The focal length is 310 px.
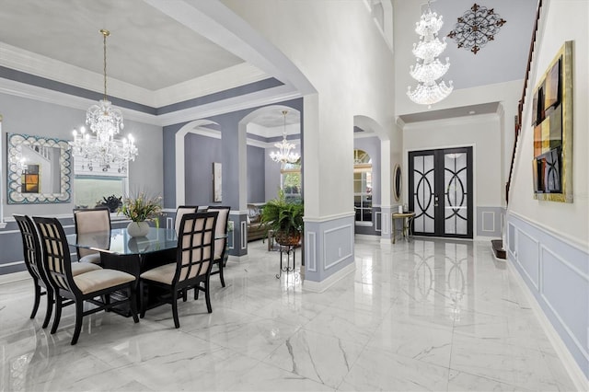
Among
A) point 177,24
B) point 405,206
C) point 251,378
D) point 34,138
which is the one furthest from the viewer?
point 405,206

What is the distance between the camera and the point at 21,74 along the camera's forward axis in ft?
14.5

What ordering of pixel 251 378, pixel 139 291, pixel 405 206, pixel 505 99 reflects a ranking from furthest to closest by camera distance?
pixel 405 206, pixel 505 99, pixel 139 291, pixel 251 378

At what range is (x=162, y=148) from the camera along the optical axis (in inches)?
262

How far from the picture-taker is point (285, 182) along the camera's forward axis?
9.95 m

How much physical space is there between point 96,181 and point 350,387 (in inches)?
220

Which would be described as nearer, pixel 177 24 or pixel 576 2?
pixel 576 2

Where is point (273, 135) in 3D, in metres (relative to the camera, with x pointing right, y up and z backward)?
(-0.66, 1.93, -9.80)

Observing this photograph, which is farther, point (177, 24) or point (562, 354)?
point (177, 24)

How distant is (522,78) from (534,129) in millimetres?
4112

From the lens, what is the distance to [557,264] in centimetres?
248

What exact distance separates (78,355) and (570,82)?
13.7ft

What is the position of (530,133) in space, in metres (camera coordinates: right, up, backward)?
(2.64, 0.69, -3.42)

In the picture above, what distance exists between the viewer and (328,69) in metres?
4.02

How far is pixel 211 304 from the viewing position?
3.43 meters

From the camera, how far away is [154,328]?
2855mm

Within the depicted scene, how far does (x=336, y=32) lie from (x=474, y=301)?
12.7ft

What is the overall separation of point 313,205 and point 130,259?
2.13 meters

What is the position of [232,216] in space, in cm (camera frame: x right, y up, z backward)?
(-116, -39, -574)

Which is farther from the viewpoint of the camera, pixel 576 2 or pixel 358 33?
pixel 358 33

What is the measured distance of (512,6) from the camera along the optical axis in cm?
635

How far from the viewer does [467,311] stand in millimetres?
3197

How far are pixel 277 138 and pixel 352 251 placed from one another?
5.81 meters
